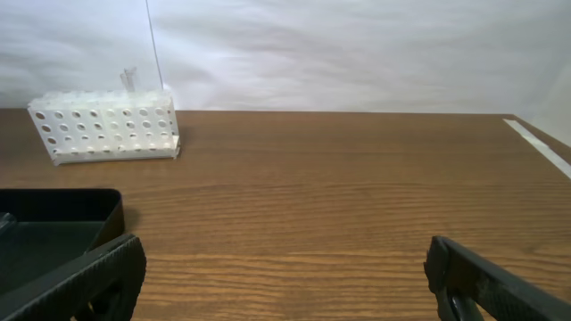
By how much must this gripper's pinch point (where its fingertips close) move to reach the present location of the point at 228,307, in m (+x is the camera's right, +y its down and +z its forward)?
(-0.049, 0.096, 0.157)

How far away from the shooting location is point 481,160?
48.3 centimetres

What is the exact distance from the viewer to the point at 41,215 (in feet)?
1.082

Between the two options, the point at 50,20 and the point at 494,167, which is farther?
the point at 50,20

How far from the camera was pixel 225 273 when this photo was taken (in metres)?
0.285

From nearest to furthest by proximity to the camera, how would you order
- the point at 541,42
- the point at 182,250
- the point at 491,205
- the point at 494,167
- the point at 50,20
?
1. the point at 182,250
2. the point at 491,205
3. the point at 494,167
4. the point at 50,20
5. the point at 541,42

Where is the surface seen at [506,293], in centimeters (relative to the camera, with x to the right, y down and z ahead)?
(5.0, 2.9, 6.5)

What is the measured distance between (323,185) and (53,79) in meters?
0.580

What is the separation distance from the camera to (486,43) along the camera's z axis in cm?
56.6

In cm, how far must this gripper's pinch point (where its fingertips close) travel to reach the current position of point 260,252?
22.0

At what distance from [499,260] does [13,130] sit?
764 mm

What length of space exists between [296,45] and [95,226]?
44.7 centimetres

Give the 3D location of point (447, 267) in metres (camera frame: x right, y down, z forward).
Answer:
(0.048, 0.030, 0.085)

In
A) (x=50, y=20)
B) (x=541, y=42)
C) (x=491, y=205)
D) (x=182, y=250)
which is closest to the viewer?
(x=182, y=250)

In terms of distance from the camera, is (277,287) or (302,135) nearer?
(277,287)

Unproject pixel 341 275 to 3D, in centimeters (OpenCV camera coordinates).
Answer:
(5.6, 11.1, 28.7)

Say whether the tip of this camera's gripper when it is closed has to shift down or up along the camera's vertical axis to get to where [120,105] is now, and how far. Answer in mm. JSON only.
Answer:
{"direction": "up", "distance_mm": 112}

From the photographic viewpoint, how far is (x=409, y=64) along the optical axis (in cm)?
58.5

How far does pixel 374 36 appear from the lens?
55.3 cm

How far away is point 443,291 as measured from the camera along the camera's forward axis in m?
0.087

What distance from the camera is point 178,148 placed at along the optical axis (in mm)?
471

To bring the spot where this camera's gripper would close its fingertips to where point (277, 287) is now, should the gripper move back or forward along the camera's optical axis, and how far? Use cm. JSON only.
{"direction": "forward", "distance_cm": 17.4}

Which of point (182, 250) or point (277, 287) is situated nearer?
point (277, 287)

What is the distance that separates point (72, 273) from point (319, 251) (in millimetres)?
265

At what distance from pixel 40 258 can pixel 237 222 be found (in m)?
0.200

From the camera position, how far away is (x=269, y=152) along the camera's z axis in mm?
482

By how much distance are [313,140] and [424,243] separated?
10.17 inches
